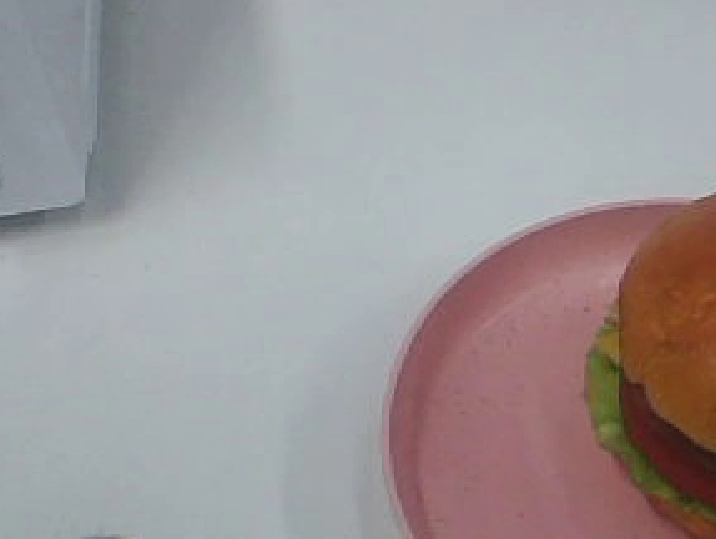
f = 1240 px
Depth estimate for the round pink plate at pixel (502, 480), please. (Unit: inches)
Looks like 16.3 in.
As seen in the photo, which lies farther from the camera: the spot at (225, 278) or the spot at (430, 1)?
The spot at (430, 1).
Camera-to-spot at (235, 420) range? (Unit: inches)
17.8 in from the camera.
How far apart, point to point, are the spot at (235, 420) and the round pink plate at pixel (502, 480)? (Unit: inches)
4.0 in
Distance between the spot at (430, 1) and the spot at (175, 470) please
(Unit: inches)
It's about 11.4 in.
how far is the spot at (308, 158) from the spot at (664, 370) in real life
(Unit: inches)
roughly 9.4 in
